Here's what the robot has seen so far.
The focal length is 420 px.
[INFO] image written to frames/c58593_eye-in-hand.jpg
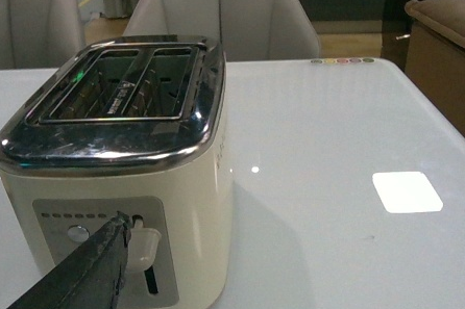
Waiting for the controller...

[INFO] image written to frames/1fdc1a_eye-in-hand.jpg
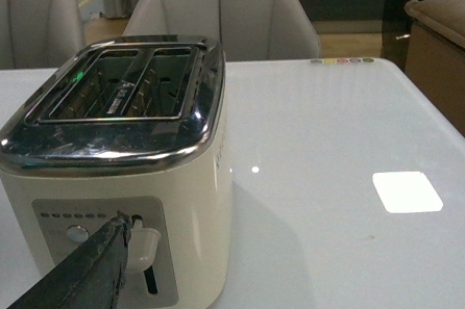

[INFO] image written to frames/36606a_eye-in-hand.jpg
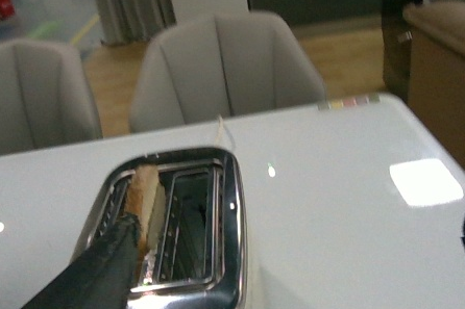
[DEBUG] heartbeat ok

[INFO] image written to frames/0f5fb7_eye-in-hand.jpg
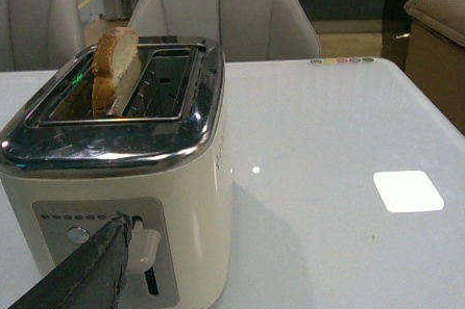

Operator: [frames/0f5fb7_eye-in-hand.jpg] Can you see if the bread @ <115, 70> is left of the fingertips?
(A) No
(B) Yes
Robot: B
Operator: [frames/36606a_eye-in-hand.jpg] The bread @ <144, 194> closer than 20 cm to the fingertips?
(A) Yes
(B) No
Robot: B
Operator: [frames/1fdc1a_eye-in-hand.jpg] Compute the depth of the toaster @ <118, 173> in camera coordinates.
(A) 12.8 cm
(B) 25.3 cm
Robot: B
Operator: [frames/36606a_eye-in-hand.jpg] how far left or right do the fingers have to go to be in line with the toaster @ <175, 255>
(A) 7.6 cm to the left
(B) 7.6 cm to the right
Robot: A
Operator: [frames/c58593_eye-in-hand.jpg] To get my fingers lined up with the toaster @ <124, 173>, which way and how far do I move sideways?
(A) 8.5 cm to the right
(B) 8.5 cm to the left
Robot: B
